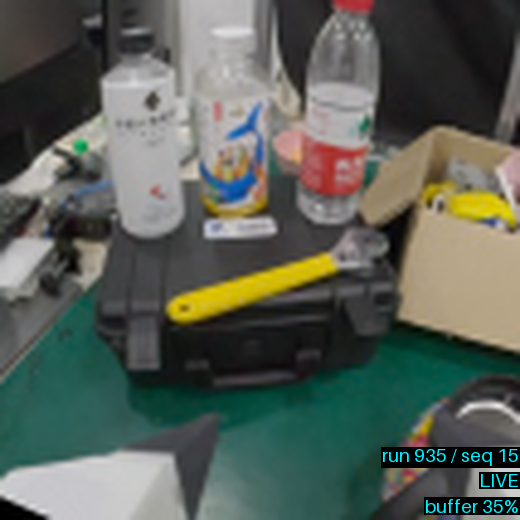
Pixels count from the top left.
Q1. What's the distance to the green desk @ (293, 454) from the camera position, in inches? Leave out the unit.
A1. 14.2

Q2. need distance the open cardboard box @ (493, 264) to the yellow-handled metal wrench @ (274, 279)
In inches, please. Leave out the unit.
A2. 9.6

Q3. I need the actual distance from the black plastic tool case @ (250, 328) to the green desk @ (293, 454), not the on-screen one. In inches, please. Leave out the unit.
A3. 5.0

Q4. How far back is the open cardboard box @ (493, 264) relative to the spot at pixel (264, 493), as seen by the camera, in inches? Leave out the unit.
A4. 3.0

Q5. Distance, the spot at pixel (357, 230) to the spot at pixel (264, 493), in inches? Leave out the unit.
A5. 10.0

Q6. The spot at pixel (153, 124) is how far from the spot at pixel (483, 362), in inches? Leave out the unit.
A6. 16.6

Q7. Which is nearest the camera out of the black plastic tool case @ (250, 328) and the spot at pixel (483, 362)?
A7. black plastic tool case @ (250, 328)

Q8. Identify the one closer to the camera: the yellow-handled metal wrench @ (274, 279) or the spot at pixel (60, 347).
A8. yellow-handled metal wrench @ (274, 279)

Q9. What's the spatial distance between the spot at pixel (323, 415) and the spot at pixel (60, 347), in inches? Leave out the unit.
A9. 11.6

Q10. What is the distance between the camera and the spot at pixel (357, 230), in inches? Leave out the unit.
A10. 15.2

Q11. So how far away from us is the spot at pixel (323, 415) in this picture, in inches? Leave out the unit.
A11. 15.4

